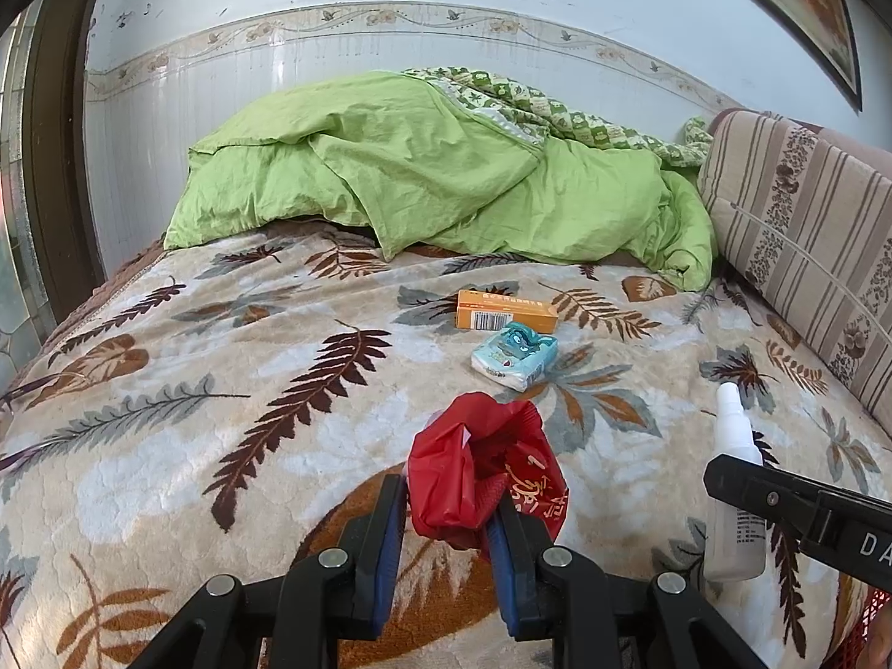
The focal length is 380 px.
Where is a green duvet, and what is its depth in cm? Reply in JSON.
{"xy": [458, 159], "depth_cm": 53.0}
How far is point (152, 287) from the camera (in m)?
0.431
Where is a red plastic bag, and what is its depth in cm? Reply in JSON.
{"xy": [482, 448], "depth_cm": 11.2}
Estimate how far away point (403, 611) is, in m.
0.152
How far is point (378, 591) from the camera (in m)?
0.071
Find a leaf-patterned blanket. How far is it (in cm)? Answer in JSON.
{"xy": [236, 403], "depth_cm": 25.9}
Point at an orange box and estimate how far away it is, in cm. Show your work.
Location: (478, 311)
Edges: (457, 308), (557, 318)
Span in pixels = √((557 − 457)² + (318 − 308)²) = 100 px
Real span ≈ 10.3 cm
Distance from the camera = focal length × real span / span in pixels = 380 × 10.3 / 100 = 39.1 cm
